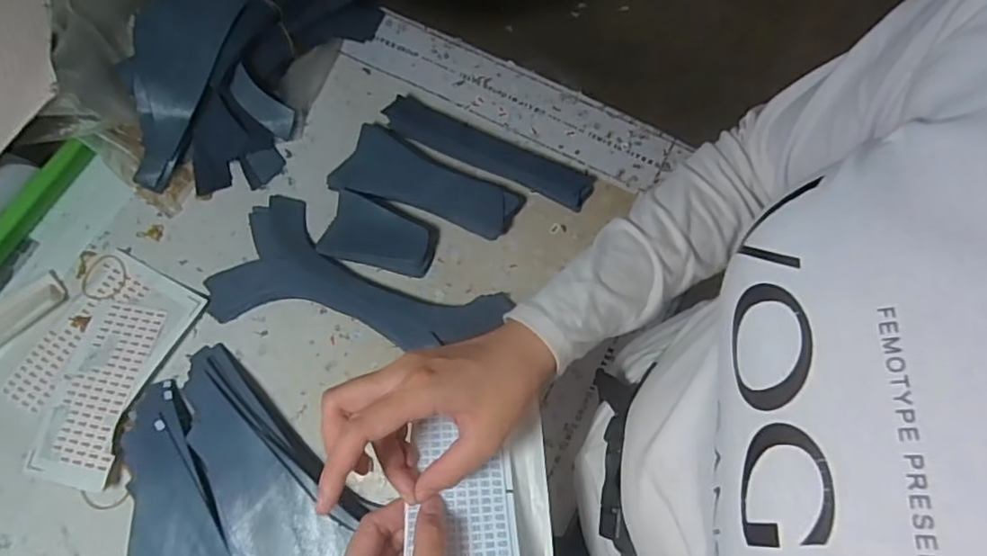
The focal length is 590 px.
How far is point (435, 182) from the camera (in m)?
0.530
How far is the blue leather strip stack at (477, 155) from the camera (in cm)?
55.6
